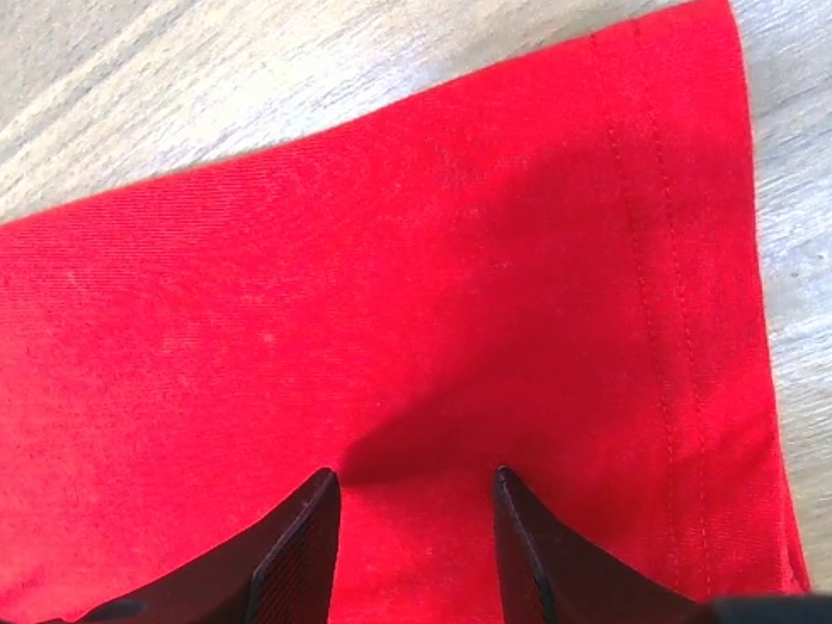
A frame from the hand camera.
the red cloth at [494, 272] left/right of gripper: right
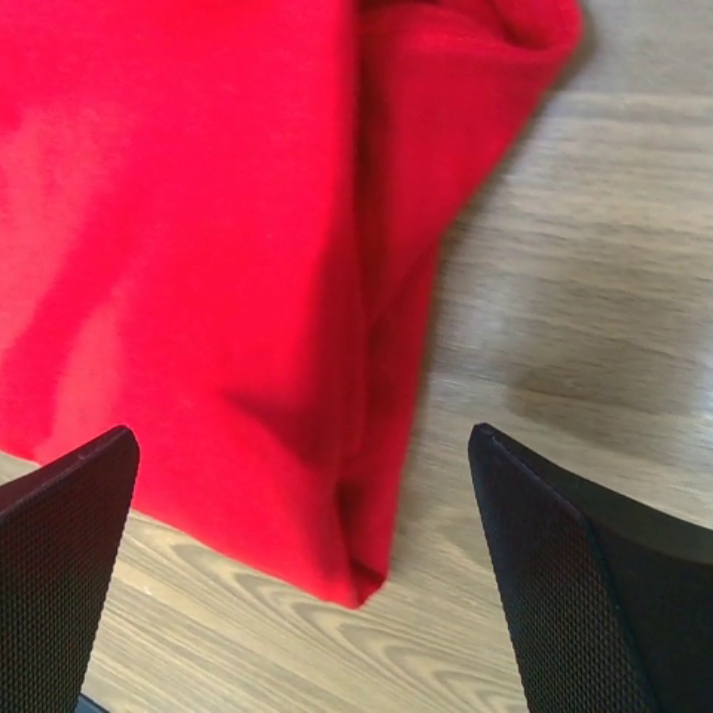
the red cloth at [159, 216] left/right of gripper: left
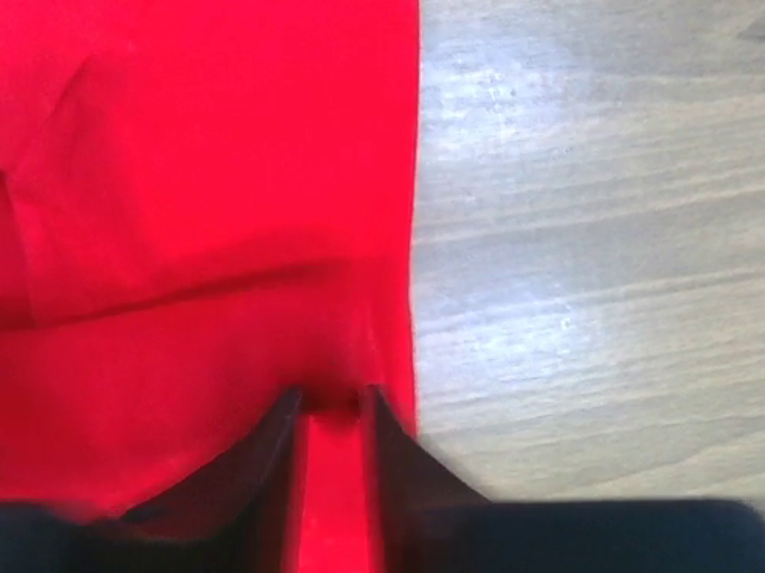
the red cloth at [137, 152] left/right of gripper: left
